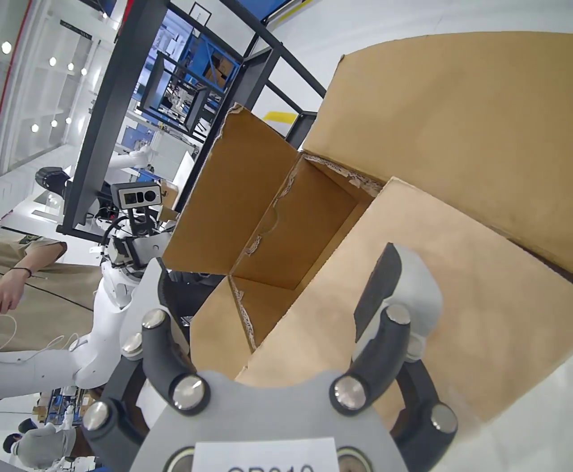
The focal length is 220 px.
Checking: how far is the spot at (235, 320) from my camera right now? Roughly is fine.
Answer: 0.30 m
How much distance separates the camera from the spot at (472, 319)? Roughly is fine.
Answer: 0.10 m
the depth at the spot at (285, 210)? Roughly is fine.
Answer: 0.35 m
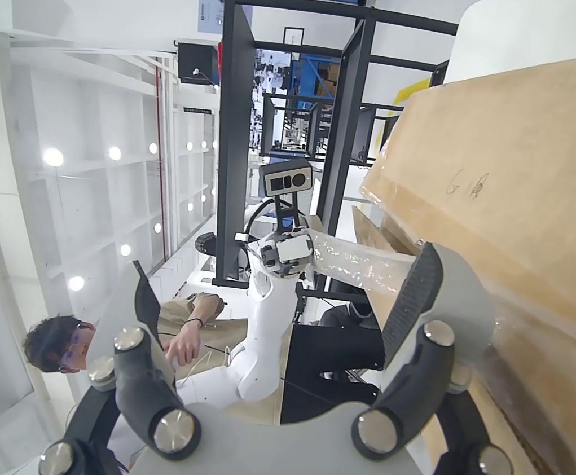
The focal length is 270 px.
Checking: how far is the spot at (288, 308) from my camera right now? Roughly is fine.
Answer: 0.49 m
How much distance separates the camera from the spot at (66, 198)? Roughly is fine.
Answer: 3.58 m
the depth at the spot at (43, 56)? Roughly is fine.
Answer: 2.85 m
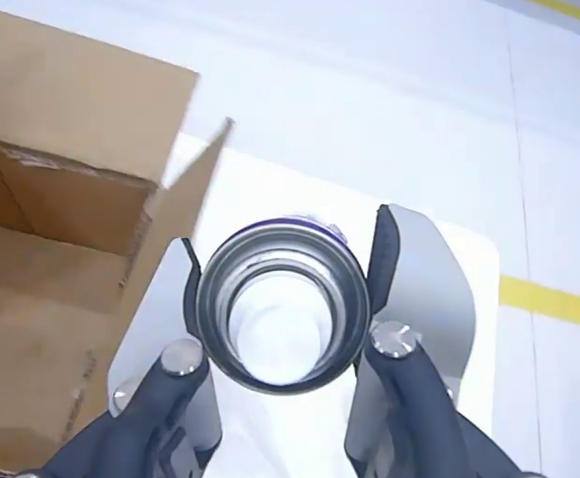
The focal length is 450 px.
Checking: how far is the spot at (406, 11) from my camera right now? Roughly is fine.
Answer: 1.76 m
How much distance separates the camera from the spot at (426, 245)? Roughly is fine.
Answer: 0.11 m
the depth at the spot at (178, 392)? Roughly is fine.
Answer: 0.08 m
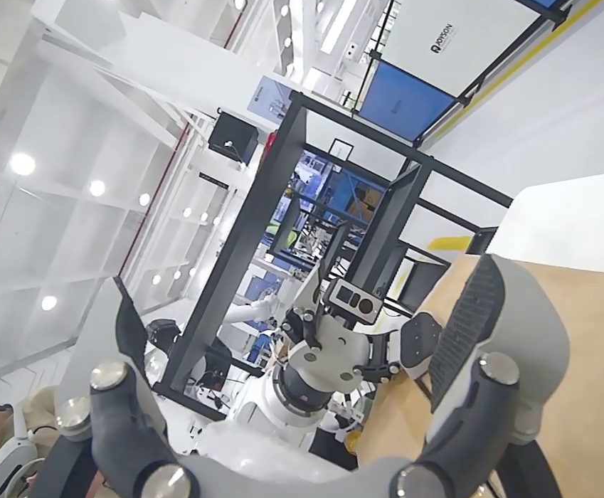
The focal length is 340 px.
Checking: how far is the spot at (275, 400) from my camera right now? Roughly is fine.
Answer: 0.34 m
How much distance separates the camera from the spot at (51, 473)? Roughly is fine.
Answer: 0.07 m
the depth at the spot at (203, 72)? Roughly is fine.
Answer: 3.24 m
